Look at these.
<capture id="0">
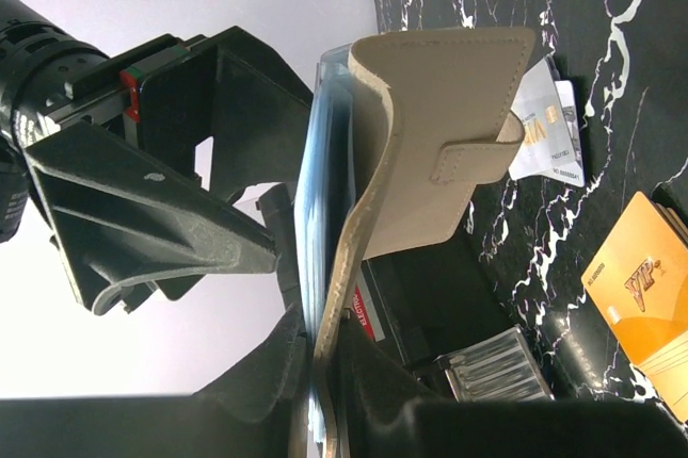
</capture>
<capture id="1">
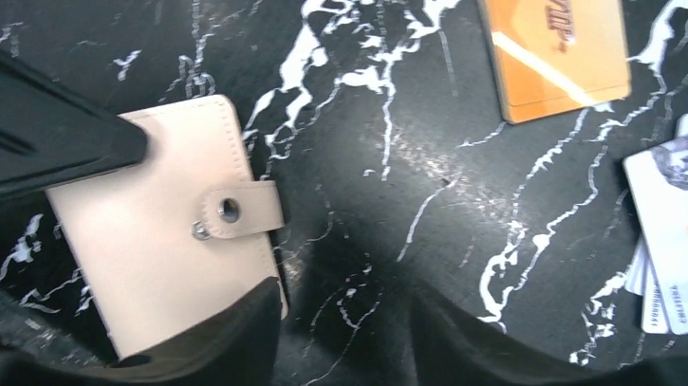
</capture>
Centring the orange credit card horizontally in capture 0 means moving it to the left.
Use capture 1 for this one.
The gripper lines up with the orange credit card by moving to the right.
